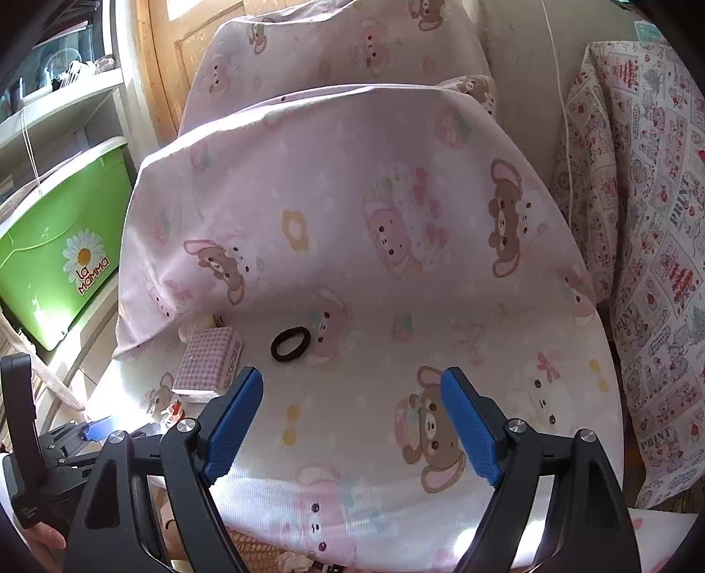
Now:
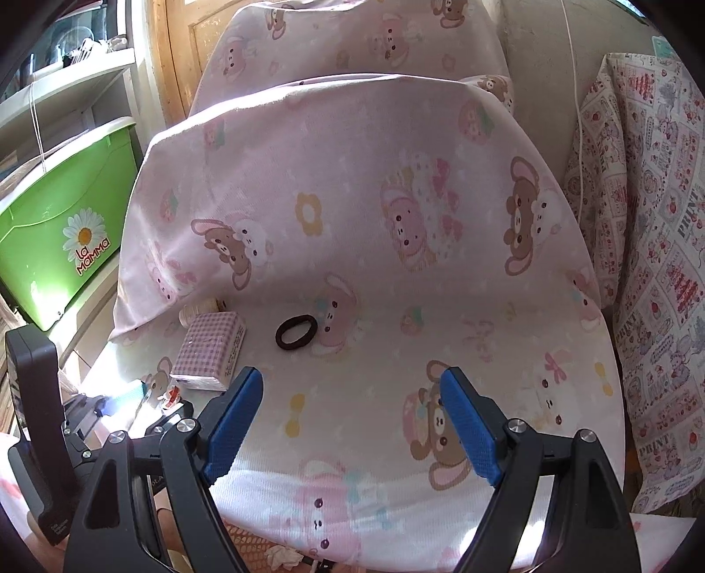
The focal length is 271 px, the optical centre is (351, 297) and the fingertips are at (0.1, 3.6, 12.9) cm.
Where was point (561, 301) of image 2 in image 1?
[552, 299]
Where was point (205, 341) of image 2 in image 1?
[204, 357]
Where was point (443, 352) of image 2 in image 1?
[433, 358]
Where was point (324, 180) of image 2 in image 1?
[307, 197]
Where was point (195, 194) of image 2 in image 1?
[186, 215]
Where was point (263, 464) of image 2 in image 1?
[262, 472]
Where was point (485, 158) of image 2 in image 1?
[465, 163]
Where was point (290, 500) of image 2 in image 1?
[288, 505]
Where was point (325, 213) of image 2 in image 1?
[310, 228]
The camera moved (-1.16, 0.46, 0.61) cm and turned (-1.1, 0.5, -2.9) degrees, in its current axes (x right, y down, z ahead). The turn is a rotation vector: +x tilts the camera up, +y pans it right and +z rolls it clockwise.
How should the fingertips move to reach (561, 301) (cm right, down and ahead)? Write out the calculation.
Match in image 1: (552, 299)
Lens distortion: too large to triangulate
Estimated depth ≈ 21.2 cm
Right of the camera ≈ 21.0 cm
Down from the camera ≈ 0.4 cm
Offset = (right, down, depth) − fingertips = (21.0, 0.4, 21.2) − (0.1, 3.6, 12.9) = (20.9, -3.2, 8.3) cm
Between the fingers? no
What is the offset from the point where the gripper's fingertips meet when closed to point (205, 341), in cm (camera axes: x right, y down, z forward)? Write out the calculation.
Match in image 1: (204, 357)
Lens distortion: too large to triangulate
Estimated depth ≈ 21.2 cm
Right of the camera ≈ -12.9 cm
Down from the camera ≈ 3.9 cm
Offset = (right, down, depth) − fingertips = (-12.9, 3.9, 21.2) − (0.1, 3.6, 12.9) = (-13.0, 0.3, 8.3) cm
Between the fingers? no
